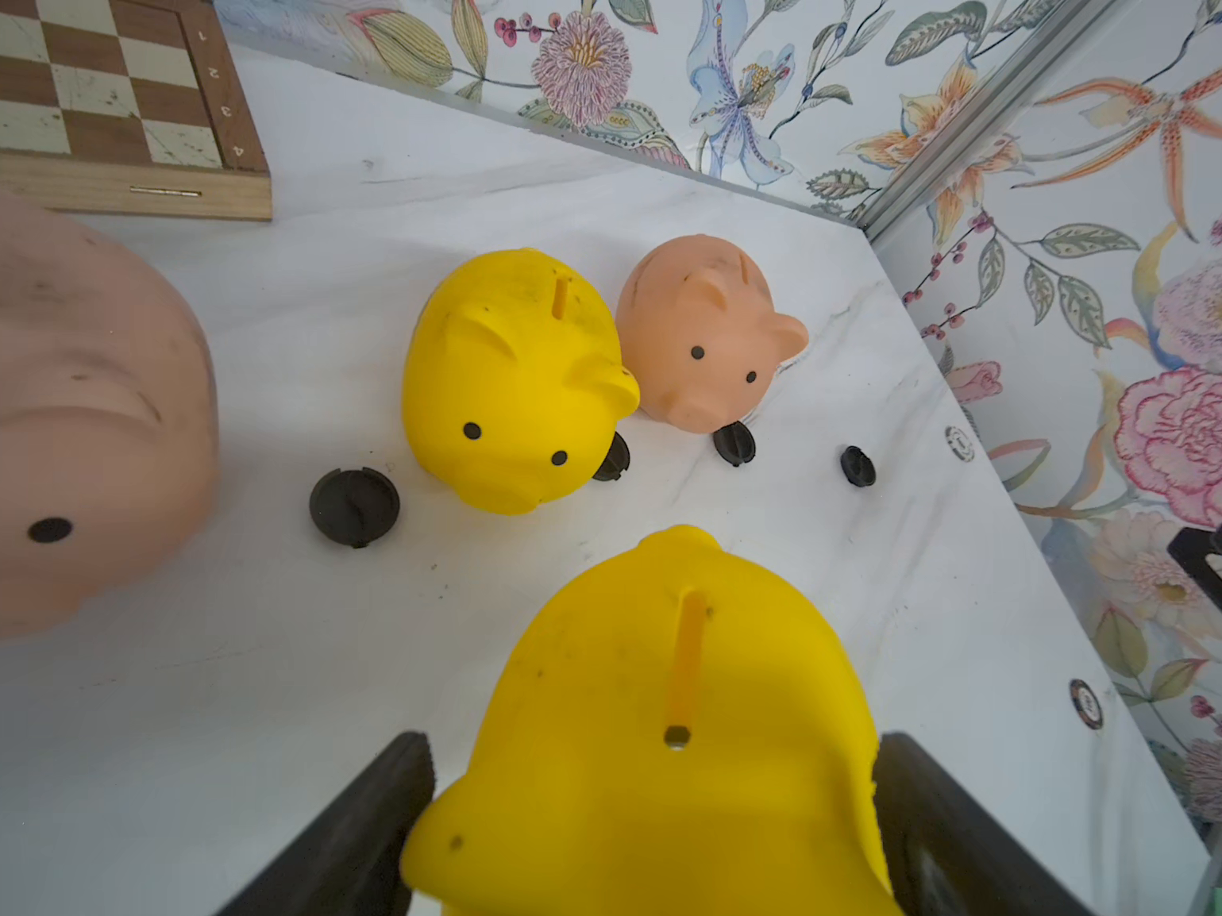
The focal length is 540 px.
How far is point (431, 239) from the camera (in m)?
0.336
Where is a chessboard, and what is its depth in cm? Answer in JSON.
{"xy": [78, 104], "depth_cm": 23.1}
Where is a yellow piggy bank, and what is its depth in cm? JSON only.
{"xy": [517, 382], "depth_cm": 20.7}
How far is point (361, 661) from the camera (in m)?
0.222
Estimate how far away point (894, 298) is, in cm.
65.9
